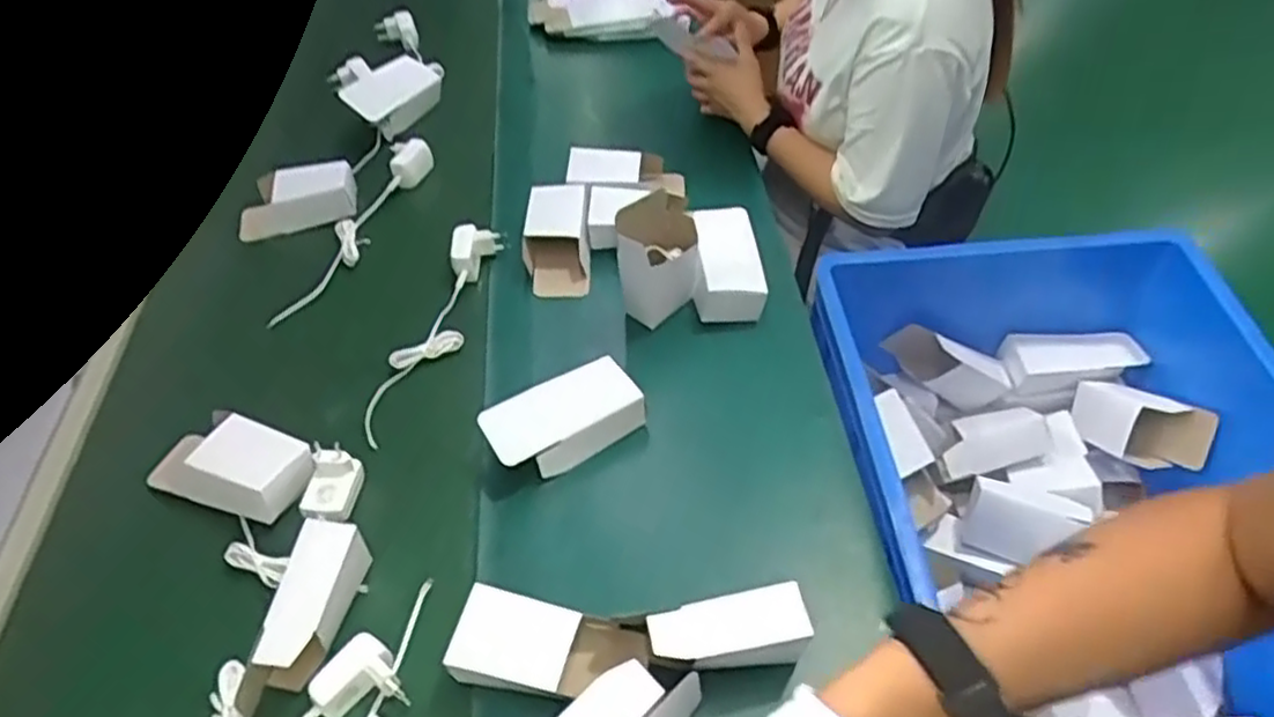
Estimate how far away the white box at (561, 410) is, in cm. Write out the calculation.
Edges: (495, 455), (638, 386)
True span ≈ 14.8 cm
Span in the image = √((638 − 495)² + (455 − 386)²) = 159 px
Focal length ≈ 800 px
Distance from the camera = focal length × true span / span in the image = 800 × 14.8 / 159 = 74.5 cm
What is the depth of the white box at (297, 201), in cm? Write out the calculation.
Edges: (240, 214), (356, 189)
True span ≈ 14.8 cm
Span in the image = √((356 − 240)² + (214 − 189)²) = 119 px
Distance from the camera = focal length × true span / span in the image = 800 × 14.8 / 119 = 99.5 cm
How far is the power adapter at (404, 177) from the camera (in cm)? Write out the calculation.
Edges: (413, 137), (275, 326)
True span ≈ 28.3 cm
Span in the image = √((413 − 275)² + (326 − 137)²) = 234 px
Distance from the camera = focal length × true span / span in the image = 800 × 28.3 / 234 = 96.8 cm
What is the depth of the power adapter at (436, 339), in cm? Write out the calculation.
Edges: (488, 228), (375, 450)
True span ≈ 26.5 cm
Span in the image = √((488 − 375)² + (450 − 228)²) = 249 px
Distance from the camera = focal length × true span / span in the image = 800 × 26.5 / 249 = 85.1 cm
